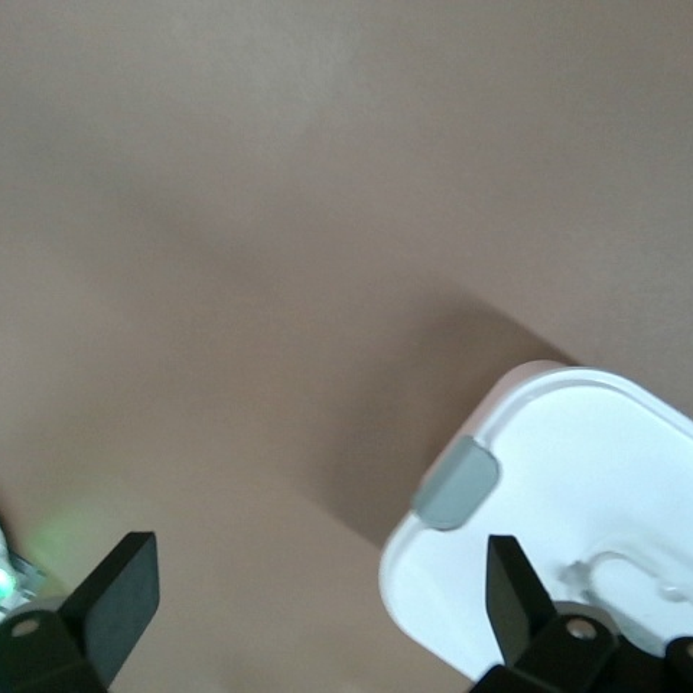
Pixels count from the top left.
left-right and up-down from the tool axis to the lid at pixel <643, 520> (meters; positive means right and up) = 0.19, -0.06
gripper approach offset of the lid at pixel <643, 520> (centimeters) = 19
